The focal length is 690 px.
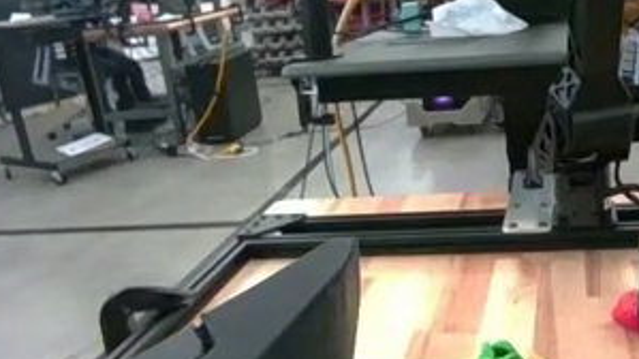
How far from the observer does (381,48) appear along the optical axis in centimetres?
116.7

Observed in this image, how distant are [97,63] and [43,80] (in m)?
0.342

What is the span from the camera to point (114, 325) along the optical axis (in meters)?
0.682

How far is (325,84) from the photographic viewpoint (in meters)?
1.075

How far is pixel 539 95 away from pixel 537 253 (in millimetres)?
345

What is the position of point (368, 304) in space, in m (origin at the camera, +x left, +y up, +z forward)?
(-0.048, -0.116, 0.653)

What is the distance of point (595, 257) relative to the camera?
651mm

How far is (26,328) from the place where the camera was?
2.861 metres

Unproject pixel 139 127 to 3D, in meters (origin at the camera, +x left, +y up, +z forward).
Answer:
(1.215, 0.373, 5.171)

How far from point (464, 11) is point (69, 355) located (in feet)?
6.446

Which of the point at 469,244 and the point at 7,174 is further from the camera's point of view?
the point at 7,174

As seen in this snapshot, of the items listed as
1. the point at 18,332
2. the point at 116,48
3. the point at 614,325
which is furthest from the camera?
the point at 116,48

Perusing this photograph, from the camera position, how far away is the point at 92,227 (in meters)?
3.829

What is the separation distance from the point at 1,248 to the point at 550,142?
11.760 feet

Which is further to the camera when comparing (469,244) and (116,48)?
(116,48)

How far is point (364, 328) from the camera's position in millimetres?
614

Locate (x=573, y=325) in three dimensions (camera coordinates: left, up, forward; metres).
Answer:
(-0.209, -0.122, 0.548)

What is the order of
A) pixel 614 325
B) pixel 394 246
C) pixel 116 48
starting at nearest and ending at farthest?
pixel 614 325 < pixel 394 246 < pixel 116 48

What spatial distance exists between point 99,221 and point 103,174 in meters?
0.981

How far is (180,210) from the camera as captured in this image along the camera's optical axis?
3.905 metres

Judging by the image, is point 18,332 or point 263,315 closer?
point 263,315

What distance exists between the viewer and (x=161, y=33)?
15.443 feet

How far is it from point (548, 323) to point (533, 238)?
0.456 feet
